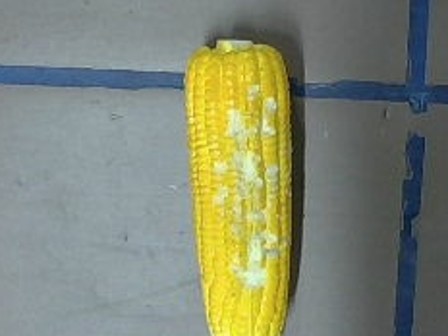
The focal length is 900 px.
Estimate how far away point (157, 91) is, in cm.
46.6
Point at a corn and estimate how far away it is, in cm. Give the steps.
Position in the image: (240, 132)
Endpoints: (194, 220), (290, 215)
Size in pixels = √((290 − 194)² + (220 − 215)²) = 96 px
Actual size ≈ 4.7 cm
Distance = focal length × actual size / size in pixels = 900 × 4.7 / 96 = 44.1 cm
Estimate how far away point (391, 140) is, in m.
0.469
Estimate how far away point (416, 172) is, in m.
0.471
